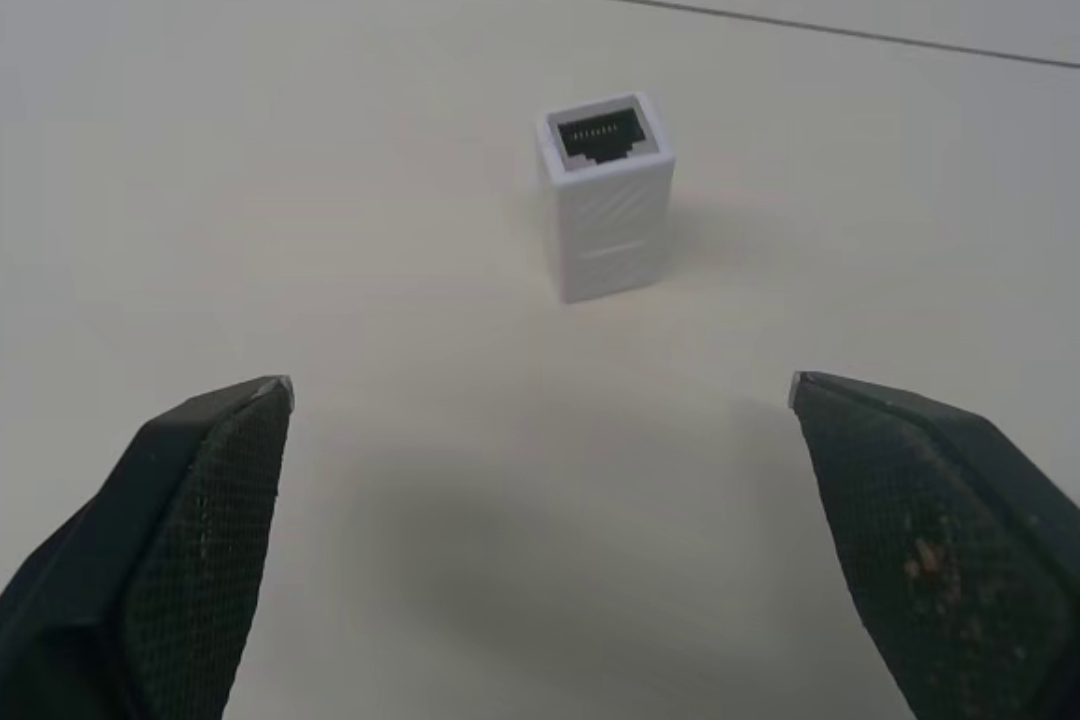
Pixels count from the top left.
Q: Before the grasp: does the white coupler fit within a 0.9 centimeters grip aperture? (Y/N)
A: N
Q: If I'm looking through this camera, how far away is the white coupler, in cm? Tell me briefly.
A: The camera is 12.5 centimeters from the white coupler.
